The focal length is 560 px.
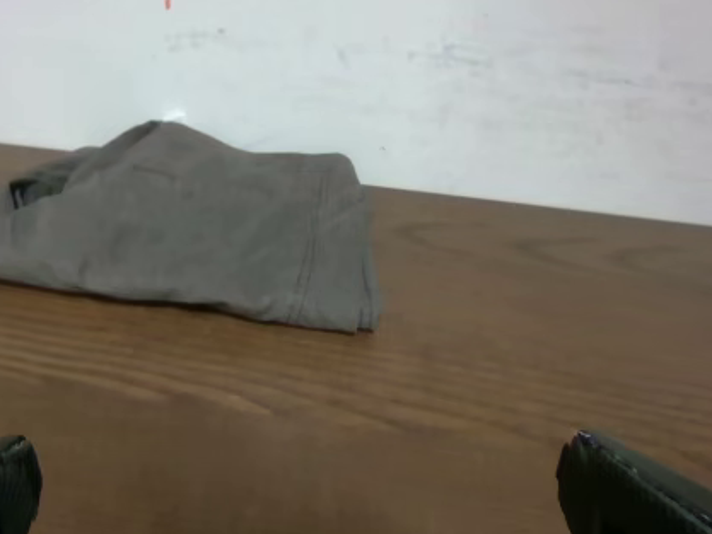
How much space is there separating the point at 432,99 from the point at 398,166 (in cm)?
7.6

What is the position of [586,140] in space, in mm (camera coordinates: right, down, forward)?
(230, -128, 583)

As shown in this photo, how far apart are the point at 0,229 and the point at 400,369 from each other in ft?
0.971

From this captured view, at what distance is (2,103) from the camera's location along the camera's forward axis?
0.558 meters

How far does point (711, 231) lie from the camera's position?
0.627m

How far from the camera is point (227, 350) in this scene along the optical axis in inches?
14.08

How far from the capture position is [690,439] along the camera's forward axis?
353 millimetres

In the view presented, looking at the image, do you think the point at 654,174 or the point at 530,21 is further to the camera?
the point at 654,174

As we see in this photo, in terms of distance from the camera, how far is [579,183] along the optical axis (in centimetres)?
60.7

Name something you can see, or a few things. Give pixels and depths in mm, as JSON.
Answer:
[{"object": "white wall", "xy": [521, 77], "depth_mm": 549}]

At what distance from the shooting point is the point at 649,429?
0.356 m

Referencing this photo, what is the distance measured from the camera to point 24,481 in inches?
3.38

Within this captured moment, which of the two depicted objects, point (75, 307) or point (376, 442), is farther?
point (75, 307)

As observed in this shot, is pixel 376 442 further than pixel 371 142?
No

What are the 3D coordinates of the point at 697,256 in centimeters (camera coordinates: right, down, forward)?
(32.9, -1.0, 57.0)

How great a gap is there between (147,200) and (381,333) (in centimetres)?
21.4

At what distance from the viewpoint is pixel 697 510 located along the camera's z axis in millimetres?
73

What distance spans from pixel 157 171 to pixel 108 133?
15.6 centimetres
